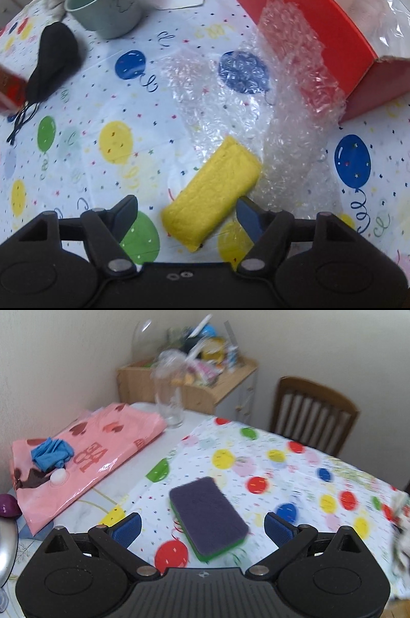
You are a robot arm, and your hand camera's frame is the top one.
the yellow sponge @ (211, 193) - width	4.1 centimeters
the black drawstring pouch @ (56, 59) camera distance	24.5 centimeters
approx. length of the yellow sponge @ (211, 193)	9.3 centimeters
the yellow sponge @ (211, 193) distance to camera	17.0 centimeters
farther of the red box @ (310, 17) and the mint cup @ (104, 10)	the mint cup
